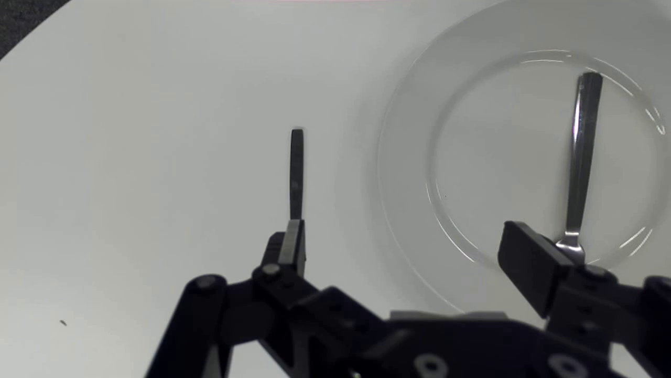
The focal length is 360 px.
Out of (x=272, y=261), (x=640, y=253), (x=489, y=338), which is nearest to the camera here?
(x=489, y=338)

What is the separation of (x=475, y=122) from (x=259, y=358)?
10.67 inches

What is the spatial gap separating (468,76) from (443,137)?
2.15 inches

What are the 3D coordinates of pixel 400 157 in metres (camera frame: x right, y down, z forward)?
(0.057, -0.026, 0.294)

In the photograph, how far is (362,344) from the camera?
78 mm

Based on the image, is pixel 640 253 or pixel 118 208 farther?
pixel 118 208

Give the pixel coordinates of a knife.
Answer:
[296,173]

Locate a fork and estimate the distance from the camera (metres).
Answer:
(582, 157), 0.278 metres

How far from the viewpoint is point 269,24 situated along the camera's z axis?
318mm

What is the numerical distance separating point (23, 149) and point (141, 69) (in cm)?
14.1

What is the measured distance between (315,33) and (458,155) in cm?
16.1

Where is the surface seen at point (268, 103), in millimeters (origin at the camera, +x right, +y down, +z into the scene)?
(-55, -75, 317)

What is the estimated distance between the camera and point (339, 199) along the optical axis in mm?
307

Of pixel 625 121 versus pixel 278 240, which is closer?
pixel 278 240

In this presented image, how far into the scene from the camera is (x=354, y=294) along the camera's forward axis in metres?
0.301

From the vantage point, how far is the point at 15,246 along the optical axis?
343 millimetres

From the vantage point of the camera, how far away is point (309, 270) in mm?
308

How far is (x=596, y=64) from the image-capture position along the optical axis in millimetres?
286

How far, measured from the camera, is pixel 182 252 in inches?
12.71
